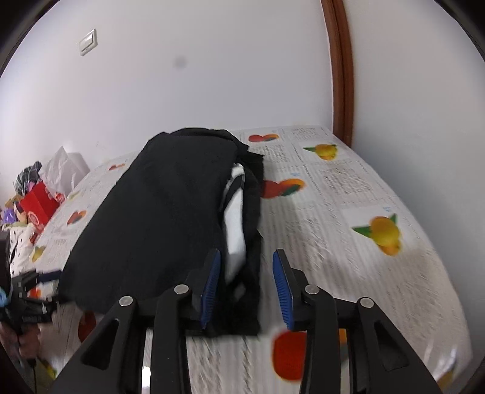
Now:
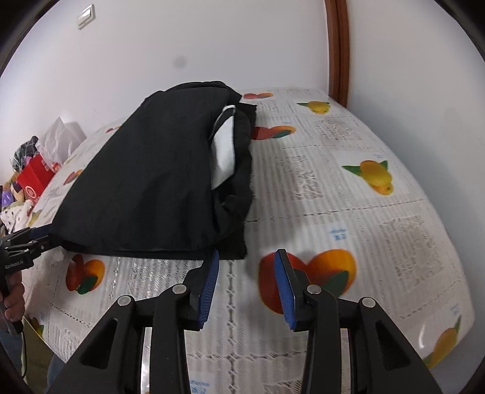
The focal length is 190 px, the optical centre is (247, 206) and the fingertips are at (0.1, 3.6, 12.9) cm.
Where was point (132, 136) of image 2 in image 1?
[139, 188]
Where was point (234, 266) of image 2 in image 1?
[248, 342]
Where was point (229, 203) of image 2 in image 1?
[243, 299]
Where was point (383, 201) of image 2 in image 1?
[391, 263]
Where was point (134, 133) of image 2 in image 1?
[140, 184]
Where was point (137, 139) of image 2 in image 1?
[144, 193]
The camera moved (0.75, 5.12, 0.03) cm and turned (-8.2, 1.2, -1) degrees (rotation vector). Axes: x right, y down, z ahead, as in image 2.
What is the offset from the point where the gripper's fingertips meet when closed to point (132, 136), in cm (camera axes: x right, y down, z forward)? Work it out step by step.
In image 1: (139, 188)
Lens distortion: too large to triangulate
Depth: about 22.3 cm
Right of the camera: about -16.6 cm
Down from the camera: about -10.1 cm
From the fingertips = (right, down, depth) - fingertips = (-16.6, -10.1, 22.3) - (0.1, 3.6, 12.9) = (-16.7, -13.7, 9.4) cm
If I closed now, would that point be between the fingertips? no
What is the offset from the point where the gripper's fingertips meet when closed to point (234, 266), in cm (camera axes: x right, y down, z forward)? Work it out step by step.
In image 1: (248, 342)
Lens distortion: too large to triangulate
Depth: about 15.3 cm
Right of the camera: about -1.1 cm
Down from the camera: about 5.0 cm
From the fingertips = (right, down, depth) - fingertips = (-1.1, 5.0, 15.3) - (0.1, 3.6, 12.9) = (-1.2, 1.4, 2.4) cm
If I closed now, would that point be between the fingertips? no
